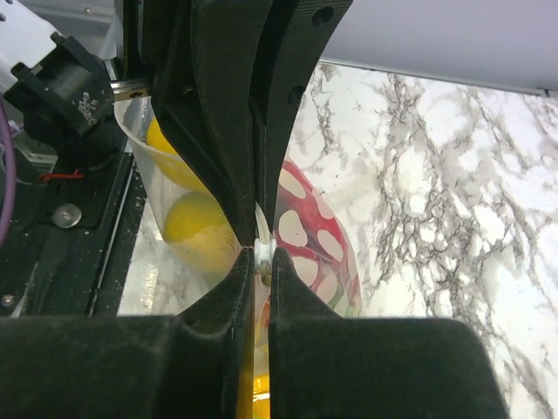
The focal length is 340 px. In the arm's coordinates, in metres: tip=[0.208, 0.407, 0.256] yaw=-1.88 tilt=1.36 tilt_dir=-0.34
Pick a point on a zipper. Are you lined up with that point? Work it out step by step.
Zipper: pixel (262, 235)
Where the gripper would land if lowered vertically: (240, 336)
Error right in the image ~ -0.001 m
Error up in the image ~ 0.011 m
Image right, in the arm's axes = (cos(yaw), sin(yaw)) = (cos(-1.88), sin(-1.88)) = (-0.304, -0.953)
Image up, in the arm's axes = (-sin(yaw), cos(yaw)) = (0.953, -0.304)
Move = error right * image right + error up * image up = -0.001 * (-0.304, -0.953) + 0.011 * (0.953, -0.304) = (0.011, -0.002) m
Goal = tip + move = (0.208, 0.407) + (0.011, -0.002) = (0.219, 0.405) m
Distance to move = sqrt(0.011**2 + (-0.002)**2) = 0.011 m
Lined up (within 0.02 m)? 0.011 < 0.02, so yes
